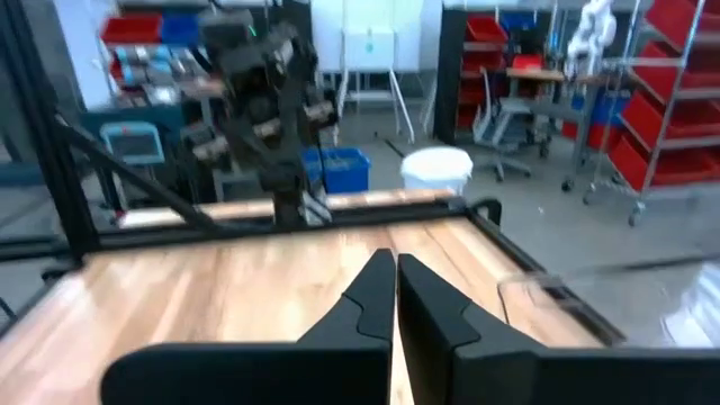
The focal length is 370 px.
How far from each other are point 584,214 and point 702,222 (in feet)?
2.438

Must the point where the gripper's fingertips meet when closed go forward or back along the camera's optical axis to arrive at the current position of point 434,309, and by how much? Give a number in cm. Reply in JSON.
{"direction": "back", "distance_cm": 3.9}

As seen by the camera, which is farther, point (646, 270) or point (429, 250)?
point (646, 270)

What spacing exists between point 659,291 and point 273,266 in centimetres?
201.4

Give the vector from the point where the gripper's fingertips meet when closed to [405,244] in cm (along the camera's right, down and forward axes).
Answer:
(6.8, 5.4, 54.4)

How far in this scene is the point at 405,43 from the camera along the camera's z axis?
14.307ft

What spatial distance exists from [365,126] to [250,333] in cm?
450.1

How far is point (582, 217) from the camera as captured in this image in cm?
262.7

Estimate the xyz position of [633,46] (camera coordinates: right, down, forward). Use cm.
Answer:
(195.3, -112.9, 258.2)

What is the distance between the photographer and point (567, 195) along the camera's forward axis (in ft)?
9.895

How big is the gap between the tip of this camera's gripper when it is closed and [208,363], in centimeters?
7.9

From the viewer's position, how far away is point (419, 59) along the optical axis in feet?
14.657

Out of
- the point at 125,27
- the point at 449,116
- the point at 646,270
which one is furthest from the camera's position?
the point at 449,116

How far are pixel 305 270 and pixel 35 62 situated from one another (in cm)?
49.8

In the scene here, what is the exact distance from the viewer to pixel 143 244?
0.652 metres

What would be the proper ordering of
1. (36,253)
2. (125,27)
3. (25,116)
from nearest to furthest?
(25,116)
(36,253)
(125,27)

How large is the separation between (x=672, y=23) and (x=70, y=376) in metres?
3.170

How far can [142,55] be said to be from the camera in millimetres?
2124

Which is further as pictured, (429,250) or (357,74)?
(357,74)

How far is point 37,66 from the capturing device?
1.729 feet

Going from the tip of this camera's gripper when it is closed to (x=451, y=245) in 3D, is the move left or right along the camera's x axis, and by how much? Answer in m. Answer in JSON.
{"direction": "right", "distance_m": 0.149}

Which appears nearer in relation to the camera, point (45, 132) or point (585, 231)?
point (45, 132)

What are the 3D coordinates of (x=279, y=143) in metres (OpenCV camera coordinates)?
(-0.097, -0.071, 0.429)

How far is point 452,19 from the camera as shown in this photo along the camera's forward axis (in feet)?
13.074

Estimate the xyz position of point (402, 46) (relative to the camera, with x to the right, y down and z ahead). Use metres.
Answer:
(0.487, -1.897, 4.372)

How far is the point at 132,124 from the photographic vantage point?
2.115 metres

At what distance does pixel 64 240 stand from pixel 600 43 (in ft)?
11.182
